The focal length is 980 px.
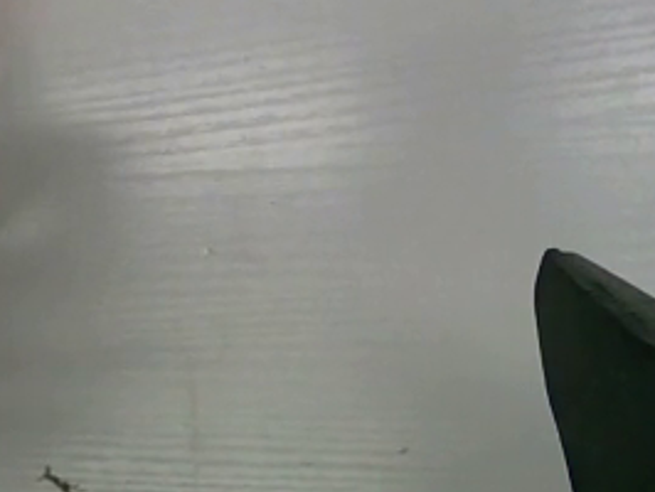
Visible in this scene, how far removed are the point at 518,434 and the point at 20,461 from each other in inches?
6.38

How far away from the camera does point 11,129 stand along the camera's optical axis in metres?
0.33

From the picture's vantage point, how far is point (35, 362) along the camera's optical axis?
325mm

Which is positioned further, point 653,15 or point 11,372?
point 11,372

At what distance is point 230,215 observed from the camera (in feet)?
1.02

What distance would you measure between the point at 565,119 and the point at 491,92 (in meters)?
0.02

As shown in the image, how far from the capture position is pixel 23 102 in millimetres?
325

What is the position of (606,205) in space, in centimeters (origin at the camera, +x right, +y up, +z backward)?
(8.2, 1.2, -29.0)

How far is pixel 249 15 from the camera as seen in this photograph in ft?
1.01

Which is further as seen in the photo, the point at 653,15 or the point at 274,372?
the point at 274,372

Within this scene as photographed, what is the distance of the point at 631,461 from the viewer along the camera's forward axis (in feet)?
0.37

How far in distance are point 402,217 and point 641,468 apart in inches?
7.64

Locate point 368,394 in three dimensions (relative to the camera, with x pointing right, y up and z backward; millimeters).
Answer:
(12, -45, -304)

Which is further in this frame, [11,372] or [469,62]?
[11,372]

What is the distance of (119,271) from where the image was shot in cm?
31.9

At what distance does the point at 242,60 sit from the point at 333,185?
5.0 cm

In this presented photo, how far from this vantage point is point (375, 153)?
0.30 meters

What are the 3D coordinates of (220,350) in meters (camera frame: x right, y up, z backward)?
(-0.034, -0.033, -0.313)

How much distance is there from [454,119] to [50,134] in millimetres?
134

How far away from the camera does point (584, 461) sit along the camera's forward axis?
13.1 cm

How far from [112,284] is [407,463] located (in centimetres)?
11.0
